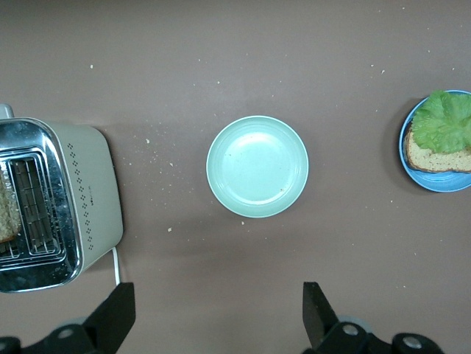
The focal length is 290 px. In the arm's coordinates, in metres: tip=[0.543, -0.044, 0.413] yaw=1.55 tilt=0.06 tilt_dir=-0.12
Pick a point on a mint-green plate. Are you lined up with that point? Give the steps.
Mint-green plate: at (257, 162)
Where the gripper would land: (233, 181)
Offset right in the image ≈ 0.048 m
Offset up in the image ≈ 0.037 m
Image right, in the arm's axes = (cos(yaw), sin(yaw)) = (cos(1.55), sin(1.55)) = (0.021, 1.000)
Image up, in the arm's axes = (-sin(yaw), cos(yaw)) = (-1.000, 0.021)
Move = offset right × image right + offset up × image up = 0.048 × (0.021, 1.000) + 0.037 × (-1.000, 0.021) = (-0.036, 0.049) m
Goal = tip + move = (0.543, -0.044) + (-0.036, 0.049) = (0.507, 0.005) m
Distance to move = √((-0.036)² + 0.049²) = 0.061 m
Lined up (within 0.02 m)? 0.061 ≥ 0.02, so no
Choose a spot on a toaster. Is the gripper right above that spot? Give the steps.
Toaster: at (57, 176)
Where the gripper would land: (233, 181)
Offset right in the image ≈ -0.242 m
Offset up in the image ≈ 0.038 m
Image right, in the arm's axes = (cos(yaw), sin(yaw)) = (cos(1.55), sin(1.55)) = (0.021, 1.000)
Image up, in the arm's axes = (-sin(yaw), cos(yaw)) = (-1.000, 0.021)
Move = offset right × image right + offset up × image up = -0.242 × (0.021, 1.000) + 0.038 × (-1.000, 0.021) = (-0.043, -0.241) m
Goal = tip + move = (0.543, -0.044) + (-0.043, -0.241) = (0.500, -0.285) m
Distance to move = √((-0.043)² + (-0.241)²) = 0.245 m
Lined up (within 0.02 m)? 0.245 ≥ 0.02, so no
